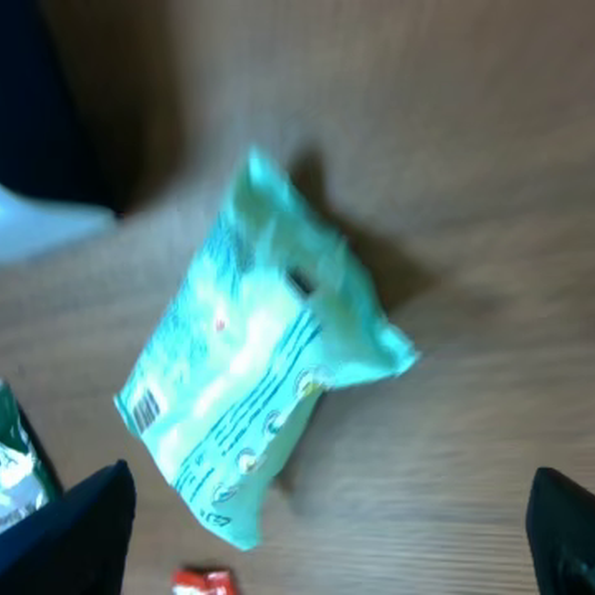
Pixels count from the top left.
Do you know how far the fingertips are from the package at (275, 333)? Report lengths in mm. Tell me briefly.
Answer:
70 millimeters away.
